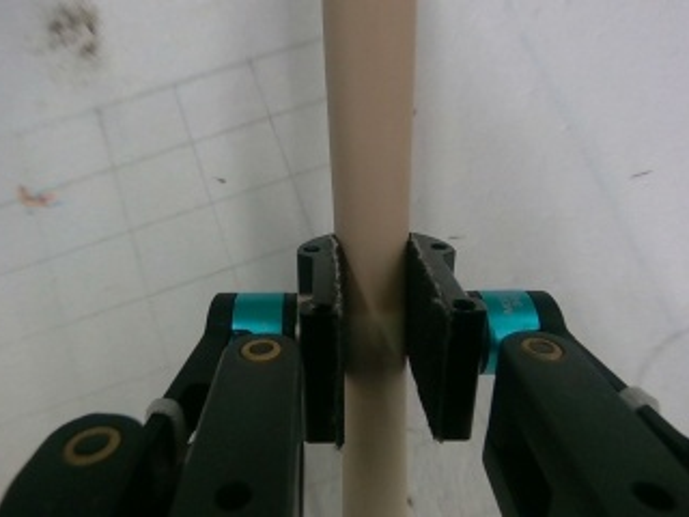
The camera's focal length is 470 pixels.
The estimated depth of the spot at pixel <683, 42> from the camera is 14.0 centimeters.
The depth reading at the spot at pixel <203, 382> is 7.2 centimeters.
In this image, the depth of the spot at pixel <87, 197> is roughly 12.6 centimeters.
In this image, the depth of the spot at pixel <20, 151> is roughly 12.9 centimeters.
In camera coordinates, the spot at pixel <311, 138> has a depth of 13.1 centimeters.
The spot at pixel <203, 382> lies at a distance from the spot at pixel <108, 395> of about 5.9 centimeters.
